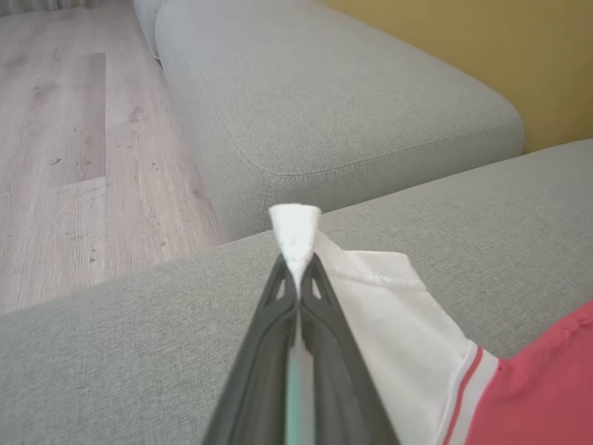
Question: How much more distant than the spot at 133,376 is the spot at 16,142? (in inches) Answer in a sentence.
Answer: My estimate is 33.4 in.

Question: Is it the case that the spot at 120,135 lies farther from the camera than the spot at 178,39? True or false?
Answer: True

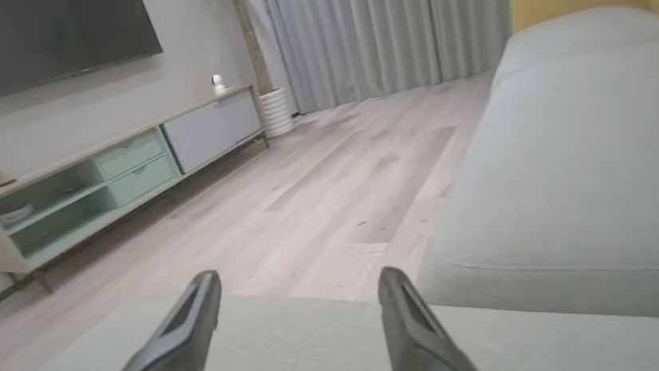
Question: How much more distant than the spot at 331,215 is the spot at 111,214? (in inches) Answer in a sentence.
Answer: My estimate is 14.5 in.

Question: Is it the case that the spot at 18,264 lies farther from the camera than the spot at 127,162? True or false?
Answer: False

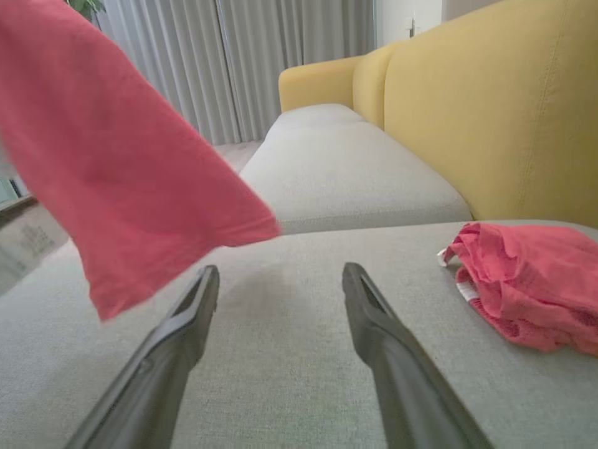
Question: How much more distant than the spot at 222,416 is the spot at 318,124? (in inches) Answer in a sentence.
Answer: My estimate is 53.5 in.

Question: Is it the case that the spot at 369,247 lies farther from the camera than the spot at 68,116? True or false?
Answer: True

